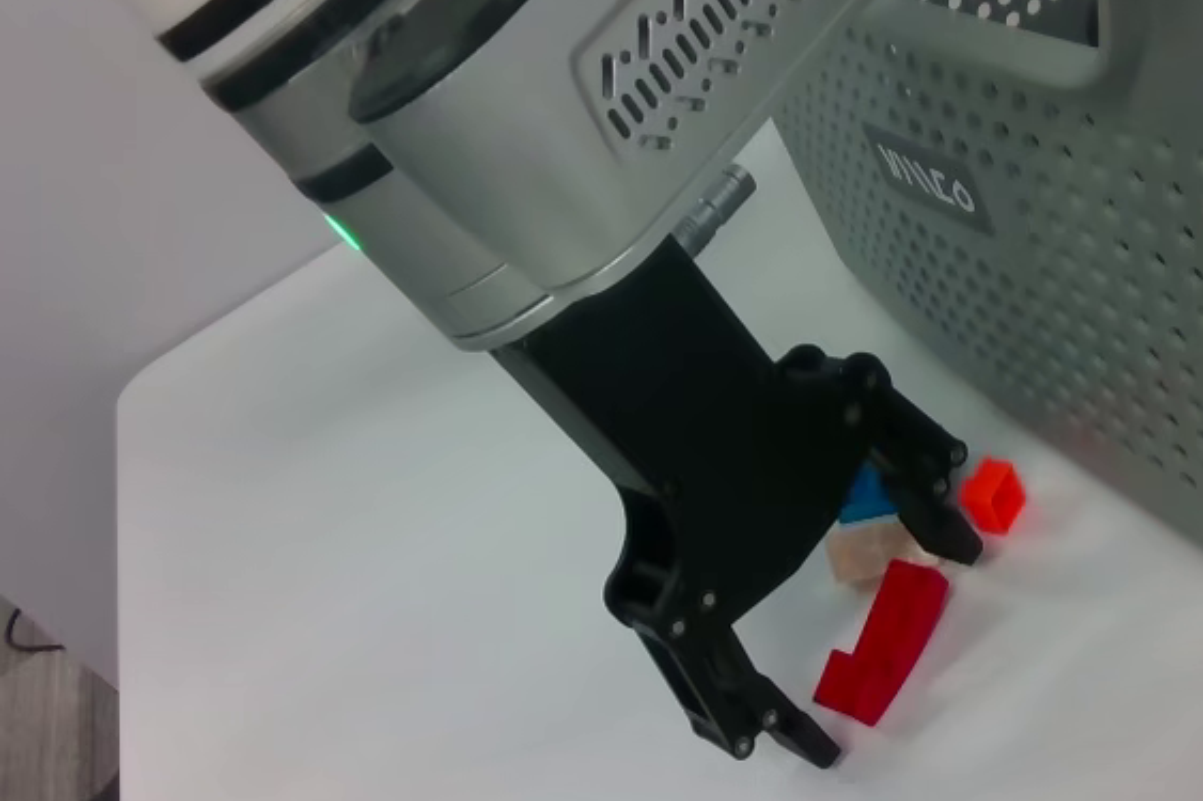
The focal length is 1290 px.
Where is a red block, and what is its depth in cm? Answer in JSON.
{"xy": [862, 682], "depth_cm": 34.8}
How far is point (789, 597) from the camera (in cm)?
39.6
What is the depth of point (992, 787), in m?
0.321
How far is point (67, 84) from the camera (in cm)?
64.1
